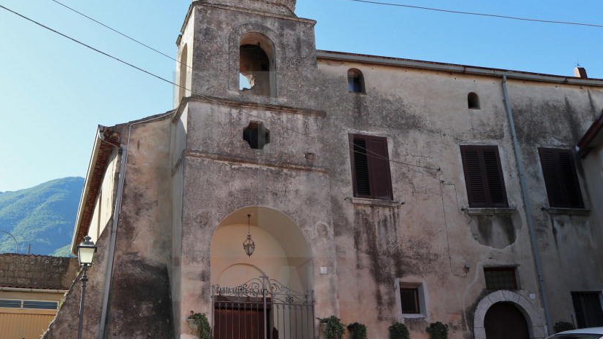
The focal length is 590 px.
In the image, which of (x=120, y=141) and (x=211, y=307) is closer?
(x=211, y=307)

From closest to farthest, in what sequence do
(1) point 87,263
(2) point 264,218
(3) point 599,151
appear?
(1) point 87,263, (2) point 264,218, (3) point 599,151

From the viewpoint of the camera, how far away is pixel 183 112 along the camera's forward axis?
531 inches

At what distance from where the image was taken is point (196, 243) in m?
12.0

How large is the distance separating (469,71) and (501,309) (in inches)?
257

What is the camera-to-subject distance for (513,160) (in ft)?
53.7

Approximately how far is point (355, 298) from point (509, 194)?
17.6ft

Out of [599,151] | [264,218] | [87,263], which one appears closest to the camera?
[87,263]

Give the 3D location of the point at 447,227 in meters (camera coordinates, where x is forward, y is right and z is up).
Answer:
(15.15, 3.67, -1.46)

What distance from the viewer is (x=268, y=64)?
16.0 m

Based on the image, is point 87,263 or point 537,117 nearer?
point 87,263

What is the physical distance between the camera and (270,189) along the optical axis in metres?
13.0

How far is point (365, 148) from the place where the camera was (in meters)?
15.3

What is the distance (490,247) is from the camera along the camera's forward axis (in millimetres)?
15223

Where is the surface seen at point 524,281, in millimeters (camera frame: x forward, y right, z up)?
(15025, 5502, -2765)

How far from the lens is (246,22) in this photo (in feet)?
48.2

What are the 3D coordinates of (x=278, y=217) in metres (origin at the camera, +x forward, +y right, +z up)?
(13.14, -0.52, -1.07)

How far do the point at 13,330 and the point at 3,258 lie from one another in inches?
95.9

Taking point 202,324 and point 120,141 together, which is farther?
point 120,141

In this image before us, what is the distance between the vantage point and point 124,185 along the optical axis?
13.4 metres

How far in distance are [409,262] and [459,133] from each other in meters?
4.12

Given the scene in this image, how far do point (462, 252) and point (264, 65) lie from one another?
7.13m

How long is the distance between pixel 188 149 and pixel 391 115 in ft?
19.7
